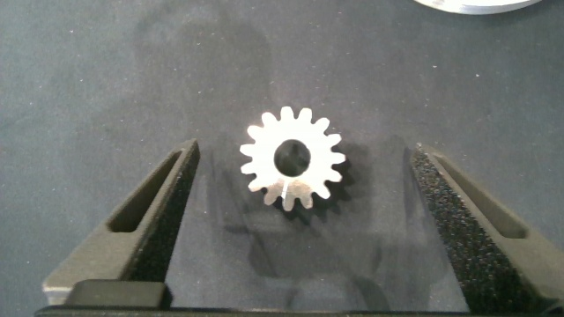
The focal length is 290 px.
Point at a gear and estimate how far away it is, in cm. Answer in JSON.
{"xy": [296, 186], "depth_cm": 11.4}
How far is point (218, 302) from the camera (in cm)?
14.0
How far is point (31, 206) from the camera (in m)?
0.143
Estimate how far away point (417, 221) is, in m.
0.139
